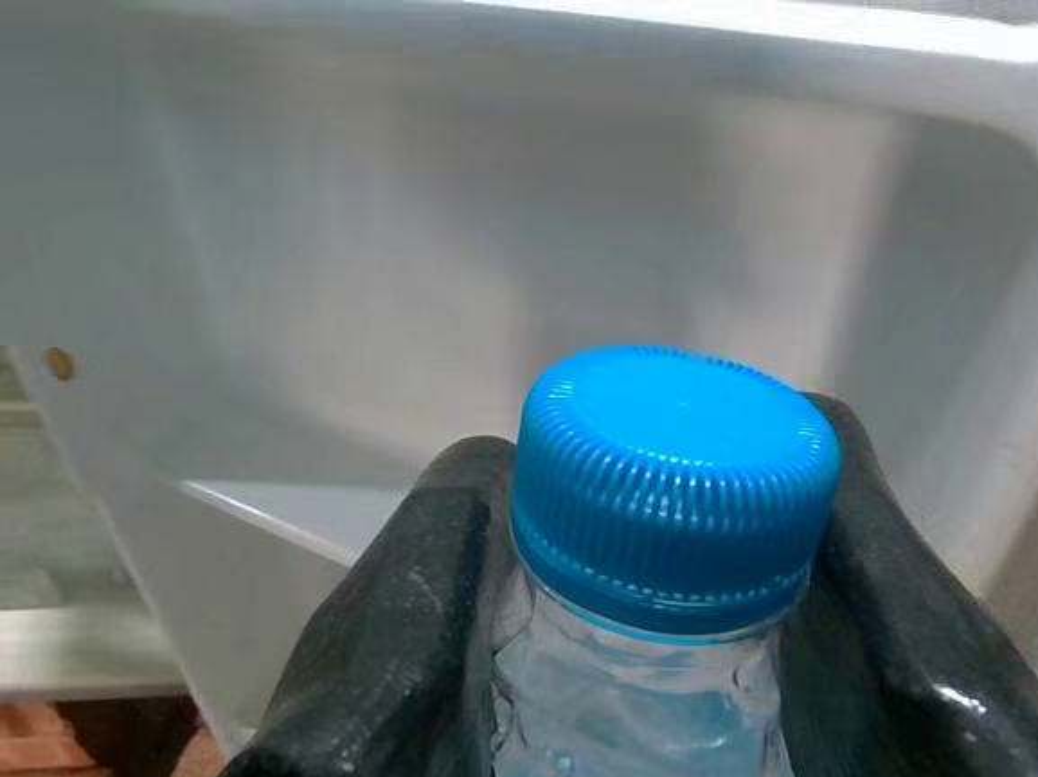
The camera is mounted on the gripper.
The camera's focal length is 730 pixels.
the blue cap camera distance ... 6.0 centimeters
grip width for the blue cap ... 2.8 centimeters
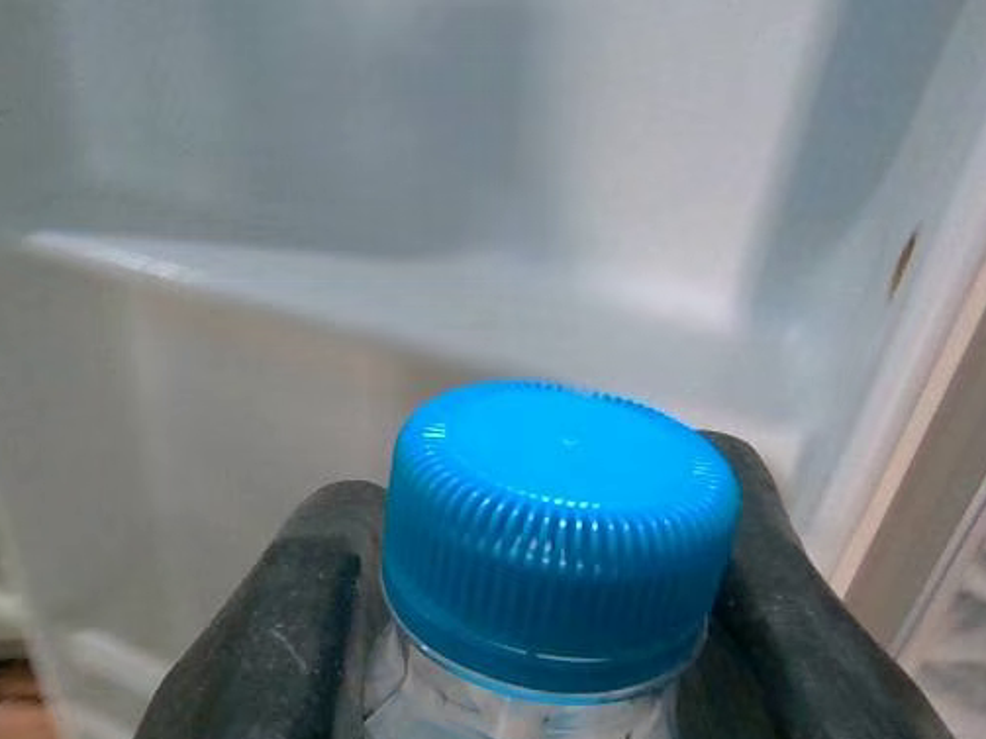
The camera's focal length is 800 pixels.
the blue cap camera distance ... 6.0 centimeters
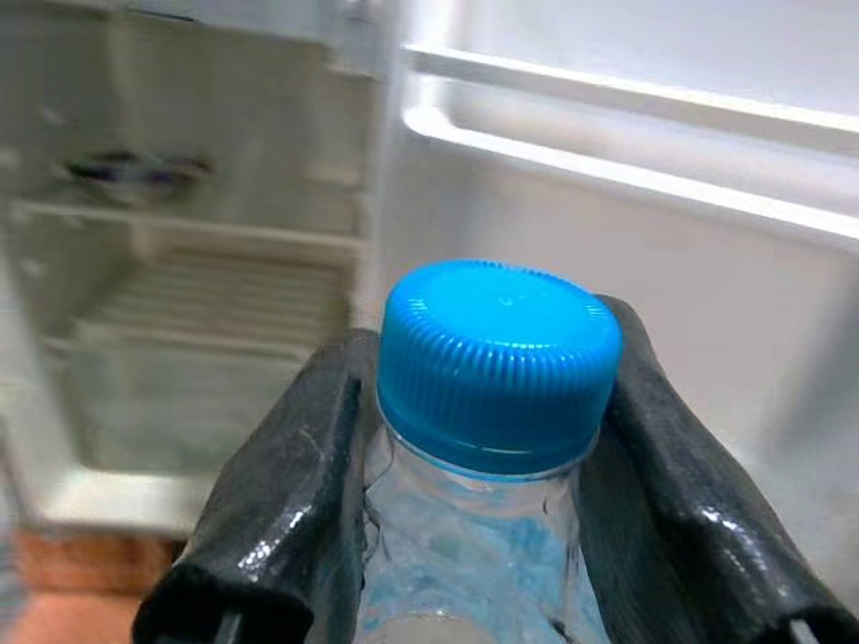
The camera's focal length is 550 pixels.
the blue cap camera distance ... 6.0 centimeters
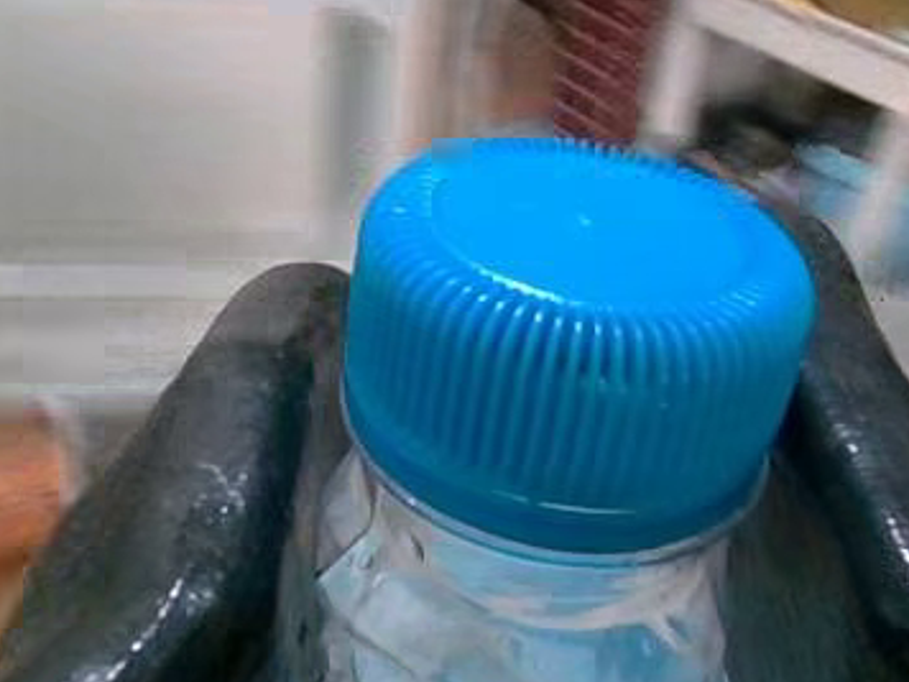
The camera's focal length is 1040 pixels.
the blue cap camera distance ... 6.0 centimeters
